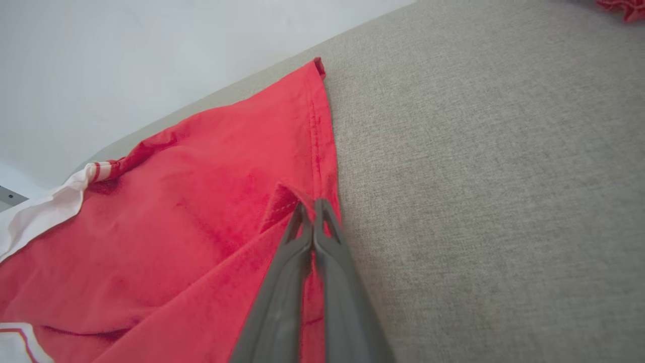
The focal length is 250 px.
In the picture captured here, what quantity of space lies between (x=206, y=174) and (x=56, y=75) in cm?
62.9

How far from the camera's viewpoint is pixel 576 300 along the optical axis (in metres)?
0.09

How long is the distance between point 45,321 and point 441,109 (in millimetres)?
326

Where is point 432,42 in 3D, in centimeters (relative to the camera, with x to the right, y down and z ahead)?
(9.4, -13.3, 20.8)

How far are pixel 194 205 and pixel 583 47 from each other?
0.28 m

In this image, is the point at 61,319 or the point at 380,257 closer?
the point at 380,257

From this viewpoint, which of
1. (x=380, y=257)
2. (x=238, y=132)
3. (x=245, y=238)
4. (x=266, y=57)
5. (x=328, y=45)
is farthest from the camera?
(x=266, y=57)

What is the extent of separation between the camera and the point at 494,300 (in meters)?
0.10

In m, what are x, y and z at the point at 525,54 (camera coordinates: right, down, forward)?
(0.135, -0.096, 0.158)

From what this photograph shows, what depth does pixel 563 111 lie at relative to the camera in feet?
0.41

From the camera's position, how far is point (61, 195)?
23.8cm

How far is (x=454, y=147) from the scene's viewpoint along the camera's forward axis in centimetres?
14.0

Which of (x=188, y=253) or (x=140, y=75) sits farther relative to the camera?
(x=140, y=75)

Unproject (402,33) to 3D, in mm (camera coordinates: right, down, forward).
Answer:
(79, -162, 240)

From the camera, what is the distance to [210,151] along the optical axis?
22.4 cm

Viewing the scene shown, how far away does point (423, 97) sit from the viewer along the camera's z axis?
171 mm

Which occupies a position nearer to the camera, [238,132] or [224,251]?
[224,251]

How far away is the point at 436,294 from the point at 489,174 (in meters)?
0.07

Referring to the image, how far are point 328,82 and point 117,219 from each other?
225mm

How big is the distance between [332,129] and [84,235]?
0.24m

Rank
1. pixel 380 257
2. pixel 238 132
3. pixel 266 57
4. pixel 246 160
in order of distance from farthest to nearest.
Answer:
pixel 266 57 → pixel 238 132 → pixel 246 160 → pixel 380 257

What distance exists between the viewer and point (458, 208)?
121mm

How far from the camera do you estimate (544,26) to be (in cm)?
16.6
